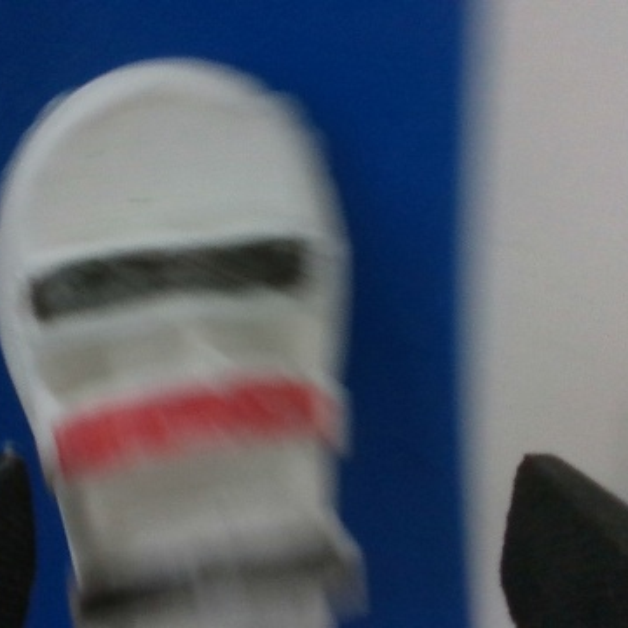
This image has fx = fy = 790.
what's the in-plane offset to the shoe at x=173, y=332 from the tool tip's line
(Unit: cm)
=> 1.5 centimeters left, 2.2 centimeters up
Advance the TCP 1.1 centimeters along its approach direction: would it remain short of the shoe at x=173, y=332? Return a boolean.
=> true
